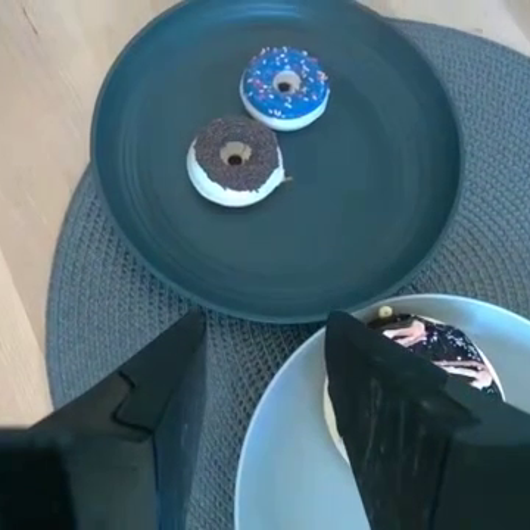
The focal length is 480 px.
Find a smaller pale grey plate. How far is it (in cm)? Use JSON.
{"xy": [298, 492], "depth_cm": 22.6}
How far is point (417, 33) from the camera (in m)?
0.30
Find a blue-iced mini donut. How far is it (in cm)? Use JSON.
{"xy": [284, 83], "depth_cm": 26.8}
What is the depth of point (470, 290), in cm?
26.2
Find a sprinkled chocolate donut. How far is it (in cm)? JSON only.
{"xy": [234, 156], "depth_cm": 25.3}
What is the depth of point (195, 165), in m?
0.25
